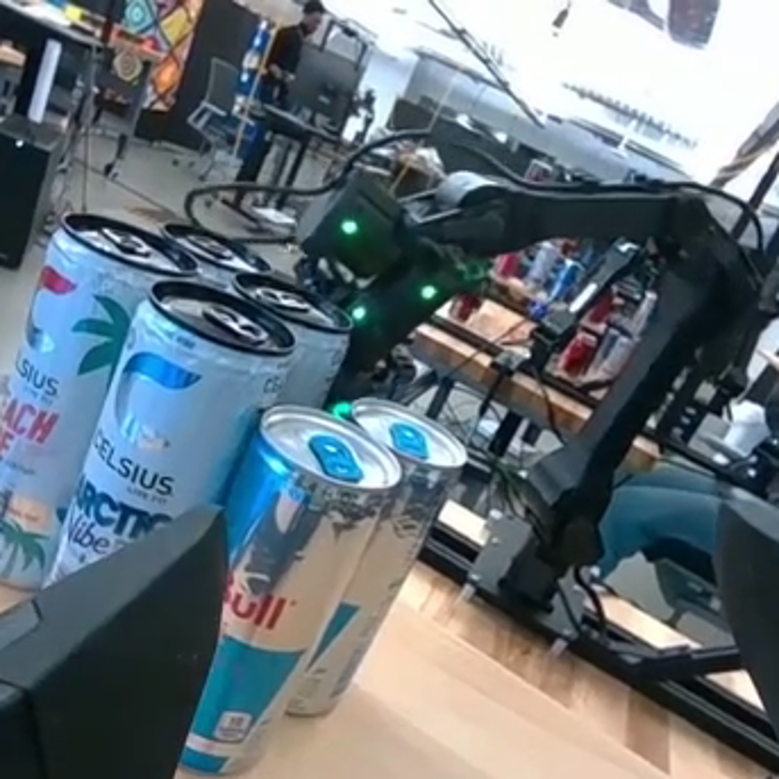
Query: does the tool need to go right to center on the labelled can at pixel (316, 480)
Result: No
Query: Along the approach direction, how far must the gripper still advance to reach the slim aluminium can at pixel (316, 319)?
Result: 20.4 centimeters along the approach axis.
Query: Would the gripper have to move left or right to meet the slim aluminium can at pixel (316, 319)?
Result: Left, no doubt.
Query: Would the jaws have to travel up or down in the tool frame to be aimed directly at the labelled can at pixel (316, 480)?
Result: Move the gripper down.
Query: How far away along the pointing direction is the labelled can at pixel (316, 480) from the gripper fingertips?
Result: Around 11.9 centimeters to go.
